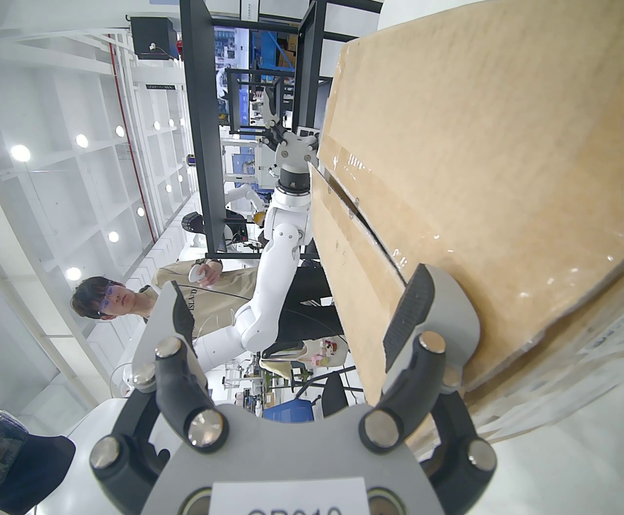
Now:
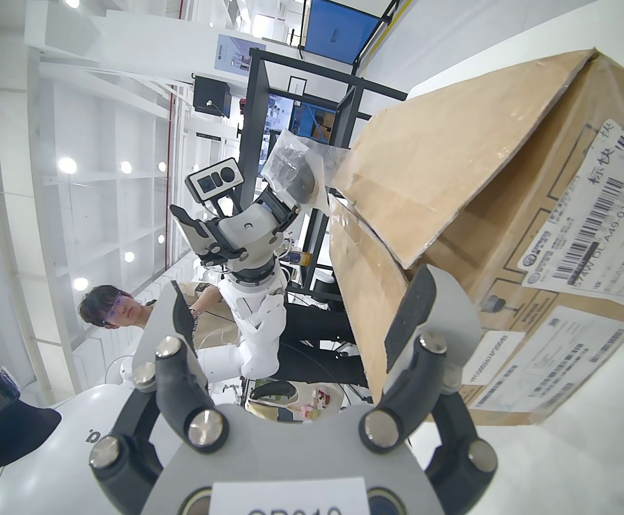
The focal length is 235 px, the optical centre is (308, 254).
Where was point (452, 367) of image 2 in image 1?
on the gripper
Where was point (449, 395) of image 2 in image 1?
on the gripper
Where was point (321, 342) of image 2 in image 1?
[322, 299]
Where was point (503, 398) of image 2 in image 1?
[523, 431]
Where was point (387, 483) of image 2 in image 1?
on the gripper
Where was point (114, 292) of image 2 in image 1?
[104, 282]
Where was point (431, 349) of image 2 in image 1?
on the gripper
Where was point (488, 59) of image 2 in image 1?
out of view
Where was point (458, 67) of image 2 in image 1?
out of view
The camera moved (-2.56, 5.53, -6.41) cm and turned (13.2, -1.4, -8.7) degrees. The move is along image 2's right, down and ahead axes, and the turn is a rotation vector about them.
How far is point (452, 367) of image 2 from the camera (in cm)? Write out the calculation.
Same point in image 1: it moves with the camera, so can't triangulate
Depth ~ 7.2 cm
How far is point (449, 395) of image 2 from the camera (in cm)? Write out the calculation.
Same point in image 1: it moves with the camera, so can't triangulate
Depth ~ 7.2 cm
